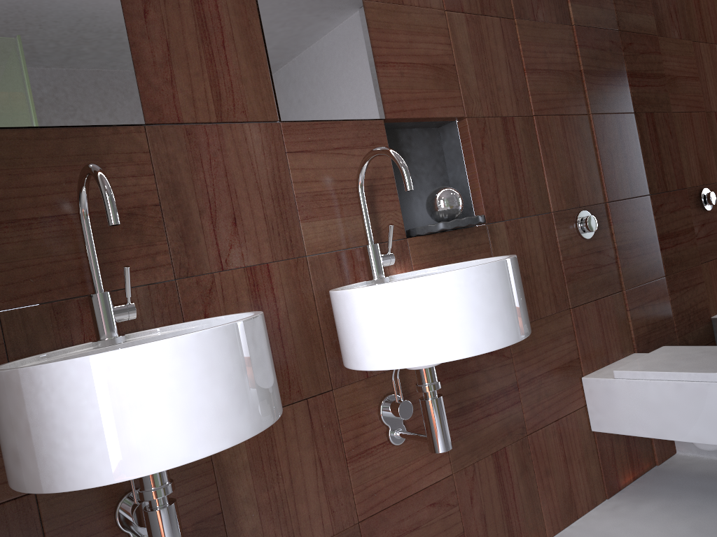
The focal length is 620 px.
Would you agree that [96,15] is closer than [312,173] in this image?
Yes

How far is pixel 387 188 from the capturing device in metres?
1.61

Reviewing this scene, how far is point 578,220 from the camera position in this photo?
207cm

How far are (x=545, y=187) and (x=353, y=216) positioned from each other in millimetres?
785

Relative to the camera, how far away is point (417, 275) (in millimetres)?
1531

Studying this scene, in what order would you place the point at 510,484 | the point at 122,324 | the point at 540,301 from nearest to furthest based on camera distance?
1. the point at 122,324
2. the point at 510,484
3. the point at 540,301

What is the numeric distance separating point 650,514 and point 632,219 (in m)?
1.01

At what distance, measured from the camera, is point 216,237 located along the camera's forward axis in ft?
4.31

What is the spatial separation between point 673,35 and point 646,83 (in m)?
0.18

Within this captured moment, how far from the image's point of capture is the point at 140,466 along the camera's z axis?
792 millimetres

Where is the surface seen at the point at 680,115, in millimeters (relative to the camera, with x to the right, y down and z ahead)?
(1157, -552, 2232)

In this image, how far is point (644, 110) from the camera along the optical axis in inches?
91.8

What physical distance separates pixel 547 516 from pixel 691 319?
0.99 meters

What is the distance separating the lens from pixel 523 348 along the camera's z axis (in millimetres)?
1857

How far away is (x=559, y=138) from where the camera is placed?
6.80 feet

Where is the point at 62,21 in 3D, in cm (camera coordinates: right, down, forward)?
(-56, -47, 117)

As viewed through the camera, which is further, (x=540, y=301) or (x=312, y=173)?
(x=540, y=301)

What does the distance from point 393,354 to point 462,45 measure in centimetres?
108

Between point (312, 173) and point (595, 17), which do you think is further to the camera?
point (595, 17)

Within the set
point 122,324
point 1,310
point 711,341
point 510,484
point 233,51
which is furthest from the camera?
point 711,341

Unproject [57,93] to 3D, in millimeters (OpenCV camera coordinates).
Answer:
(-560, -326, 1154)

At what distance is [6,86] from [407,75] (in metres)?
0.98

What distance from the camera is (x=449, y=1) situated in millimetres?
1826
